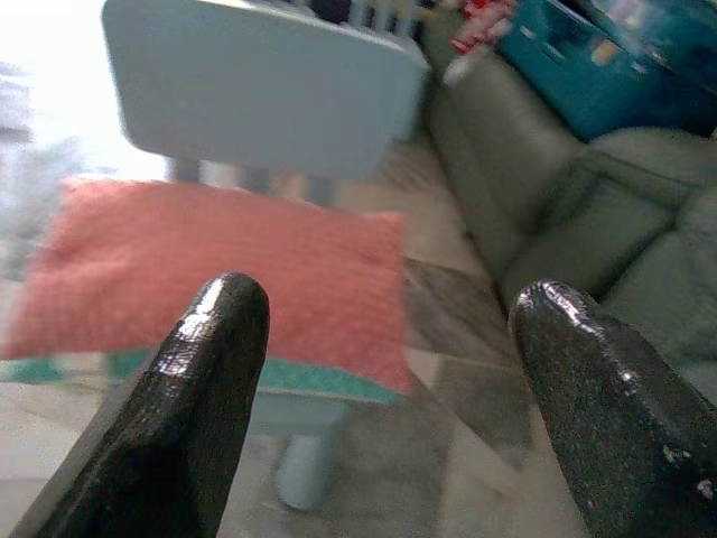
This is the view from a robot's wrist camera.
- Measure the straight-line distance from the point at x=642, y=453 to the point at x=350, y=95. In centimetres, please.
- Just about 55.9 cm.
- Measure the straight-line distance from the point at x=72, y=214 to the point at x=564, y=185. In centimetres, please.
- Just about 85.8 cm.
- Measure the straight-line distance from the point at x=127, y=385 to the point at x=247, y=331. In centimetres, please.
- Just about 2.5 cm.
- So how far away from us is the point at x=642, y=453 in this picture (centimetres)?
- The camera is 6.2 cm from the point at x=642, y=453.
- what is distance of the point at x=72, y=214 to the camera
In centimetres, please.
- It's roughly 51.1 cm from the lens.
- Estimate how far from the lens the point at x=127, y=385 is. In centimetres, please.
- Depth: 6.4 cm.
